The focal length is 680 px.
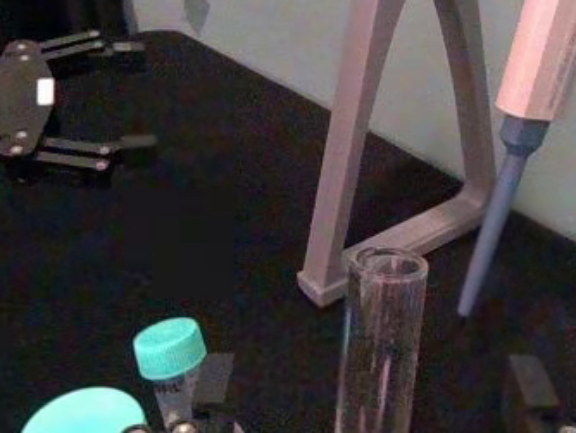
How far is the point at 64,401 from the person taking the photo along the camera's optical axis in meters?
0.207

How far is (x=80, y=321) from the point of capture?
423mm

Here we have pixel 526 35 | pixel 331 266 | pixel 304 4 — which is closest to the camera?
pixel 526 35

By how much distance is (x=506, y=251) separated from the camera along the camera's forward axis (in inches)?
17.84

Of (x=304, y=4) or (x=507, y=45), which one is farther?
(x=304, y=4)

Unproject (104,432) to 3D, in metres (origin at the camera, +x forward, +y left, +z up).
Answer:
(0.197, 0.050, -0.059)

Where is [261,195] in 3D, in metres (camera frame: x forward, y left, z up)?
(0.533, 0.020, 0.017)

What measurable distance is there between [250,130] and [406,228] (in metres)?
0.223

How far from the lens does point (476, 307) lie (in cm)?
41.1

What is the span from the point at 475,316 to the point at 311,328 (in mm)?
98

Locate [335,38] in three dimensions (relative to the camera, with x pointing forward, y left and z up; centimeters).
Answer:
(61.6, -4.4, 16.4)

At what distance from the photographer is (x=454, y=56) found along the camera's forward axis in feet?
1.345

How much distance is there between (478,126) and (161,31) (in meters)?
0.565

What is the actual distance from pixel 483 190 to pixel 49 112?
0.290 m

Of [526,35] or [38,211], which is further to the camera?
[38,211]

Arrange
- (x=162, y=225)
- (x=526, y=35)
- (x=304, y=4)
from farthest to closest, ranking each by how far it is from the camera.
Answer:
(x=304, y=4) > (x=162, y=225) > (x=526, y=35)

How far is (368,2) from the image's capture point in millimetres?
347

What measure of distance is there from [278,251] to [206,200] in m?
0.088

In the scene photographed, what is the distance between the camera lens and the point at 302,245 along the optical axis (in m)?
0.476

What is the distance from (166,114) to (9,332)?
12.09 inches

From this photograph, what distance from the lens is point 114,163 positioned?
1.195 feet

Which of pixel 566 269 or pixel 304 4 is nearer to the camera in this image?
pixel 566 269

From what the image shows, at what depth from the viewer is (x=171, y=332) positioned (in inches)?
9.04
